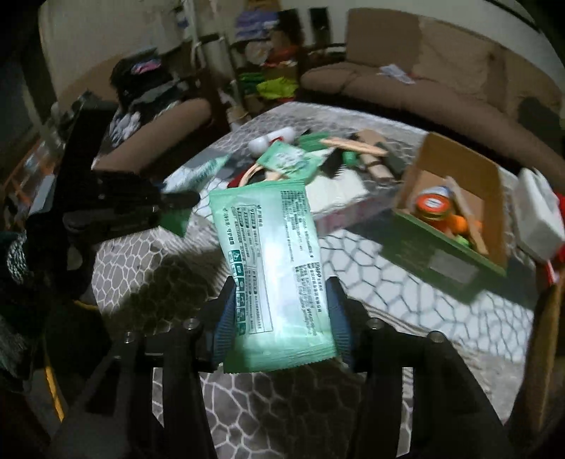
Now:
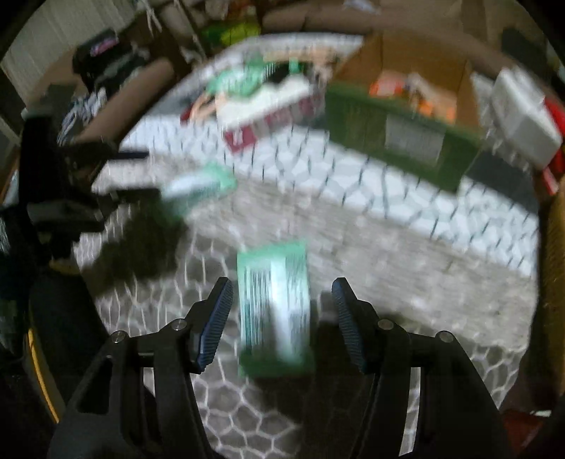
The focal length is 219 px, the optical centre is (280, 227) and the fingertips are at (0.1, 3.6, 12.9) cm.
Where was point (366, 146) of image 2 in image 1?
[411, 264]
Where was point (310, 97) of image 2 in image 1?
[365, 201]
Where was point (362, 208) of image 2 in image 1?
[401, 317]
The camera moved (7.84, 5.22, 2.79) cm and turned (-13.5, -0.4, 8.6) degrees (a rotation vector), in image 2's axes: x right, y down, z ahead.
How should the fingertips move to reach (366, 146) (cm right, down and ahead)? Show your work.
Match in image 1: (411, 264)
Lens distortion: too large to triangulate
Depth by eye ≈ 21.8 cm
Right of the camera ≈ 9.5 cm
Down from the camera ≈ -9.0 cm
From the fingertips = (right, down, depth) - fingertips = (9.5, -9.0, 21.8) - (0.1, 3.6, 12.9) = (9.4, -12.6, 8.9) cm
Between the fingers? no
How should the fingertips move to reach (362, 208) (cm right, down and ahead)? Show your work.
Match in image 1: (401, 317)
Lens distortion: too large to triangulate
Depth by eye ≈ 21.3 cm
Right of the camera ≈ 8.4 cm
Down from the camera ≈ -1.9 cm
From the fingertips = (right, down, depth) - fingertips = (8.4, -1.9, 21.3) - (0.1, 3.6, 12.9) = (8.3, -5.5, 8.4) cm
Between the fingers? no
